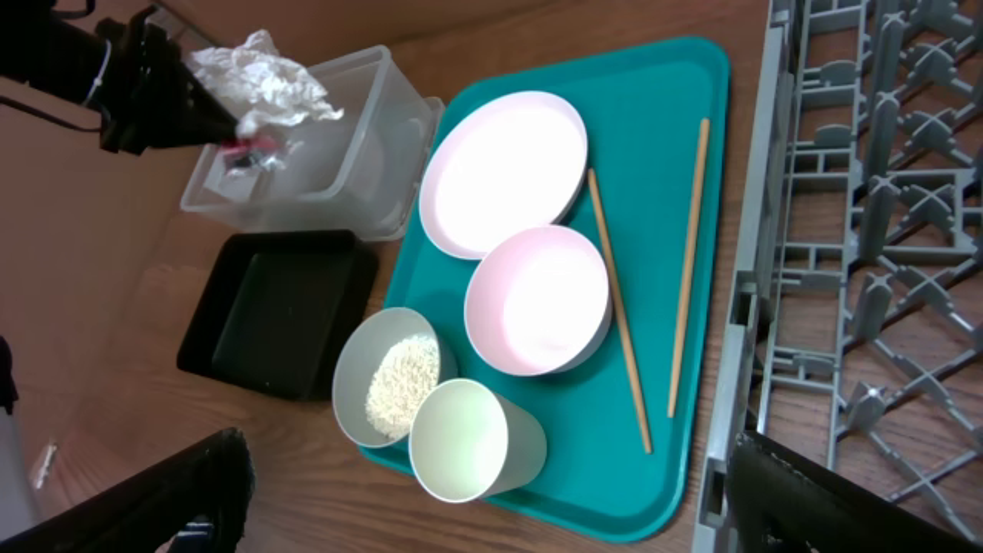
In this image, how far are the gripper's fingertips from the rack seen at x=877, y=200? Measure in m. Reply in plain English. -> Looks like 0.262 meters.
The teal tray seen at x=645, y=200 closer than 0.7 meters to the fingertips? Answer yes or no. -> yes
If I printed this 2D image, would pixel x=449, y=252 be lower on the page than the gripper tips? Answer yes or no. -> No.
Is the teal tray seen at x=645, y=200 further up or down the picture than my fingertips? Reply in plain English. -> The teal tray seen at x=645, y=200 is further up in the picture.
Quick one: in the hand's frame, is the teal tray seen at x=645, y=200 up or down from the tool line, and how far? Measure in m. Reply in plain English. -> The gripper should go 0.044 meters down.
